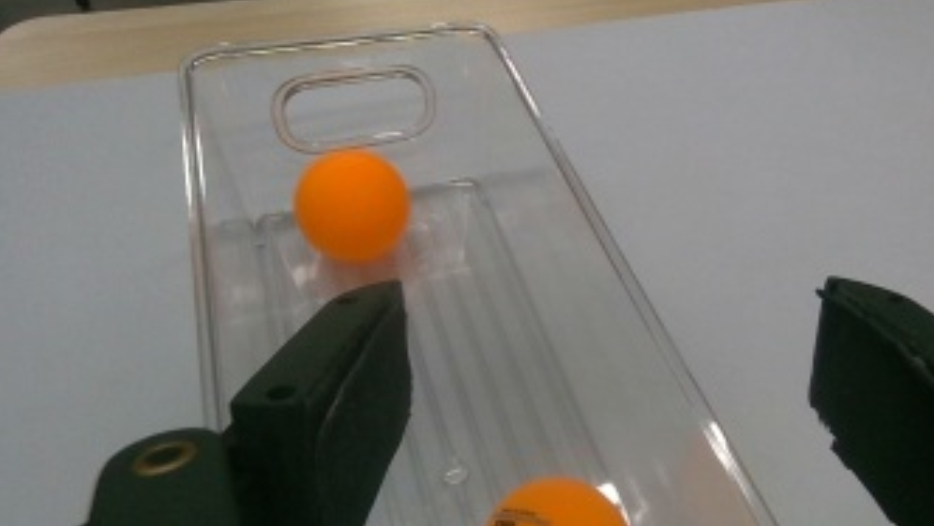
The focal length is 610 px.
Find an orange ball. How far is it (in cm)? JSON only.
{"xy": [350, 192], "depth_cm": 20.2}
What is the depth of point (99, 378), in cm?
20.1
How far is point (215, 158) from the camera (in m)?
0.22
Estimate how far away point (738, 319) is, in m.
0.24
